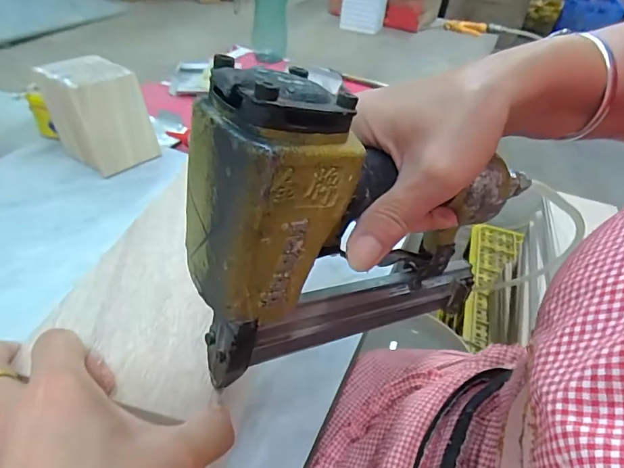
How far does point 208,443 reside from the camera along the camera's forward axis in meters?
0.204

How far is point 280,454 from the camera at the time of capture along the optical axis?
317 millimetres

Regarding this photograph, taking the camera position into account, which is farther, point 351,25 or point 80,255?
point 351,25

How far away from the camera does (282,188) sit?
0.163 metres

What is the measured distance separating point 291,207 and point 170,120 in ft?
2.011

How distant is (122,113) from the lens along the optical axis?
56.9 centimetres

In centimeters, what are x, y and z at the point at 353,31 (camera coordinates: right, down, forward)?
(12.2, -60.1, 130.5)

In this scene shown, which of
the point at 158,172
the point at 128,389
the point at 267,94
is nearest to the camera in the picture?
the point at 267,94

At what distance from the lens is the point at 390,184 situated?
215 millimetres

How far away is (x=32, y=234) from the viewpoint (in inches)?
18.42

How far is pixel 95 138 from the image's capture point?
54.3 centimetres

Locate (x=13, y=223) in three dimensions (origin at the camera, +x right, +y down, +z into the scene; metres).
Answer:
(-0.325, -0.011, 0.479)

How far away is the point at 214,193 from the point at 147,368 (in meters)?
0.142

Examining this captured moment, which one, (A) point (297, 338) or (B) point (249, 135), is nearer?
(B) point (249, 135)

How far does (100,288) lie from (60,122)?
37.0 cm

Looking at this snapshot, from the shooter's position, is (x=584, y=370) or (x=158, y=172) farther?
(x=158, y=172)

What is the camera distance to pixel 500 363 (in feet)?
1.263

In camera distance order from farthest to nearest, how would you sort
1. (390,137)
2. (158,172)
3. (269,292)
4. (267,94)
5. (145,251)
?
(158,172) > (145,251) > (390,137) > (269,292) > (267,94)

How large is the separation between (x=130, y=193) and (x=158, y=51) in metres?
0.751

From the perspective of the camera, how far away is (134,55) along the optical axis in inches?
43.99

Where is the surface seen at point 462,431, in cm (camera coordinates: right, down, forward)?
(10.4, 13.6, 30.4)

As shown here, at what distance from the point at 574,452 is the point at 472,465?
0.577 ft

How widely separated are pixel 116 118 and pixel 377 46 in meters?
0.880
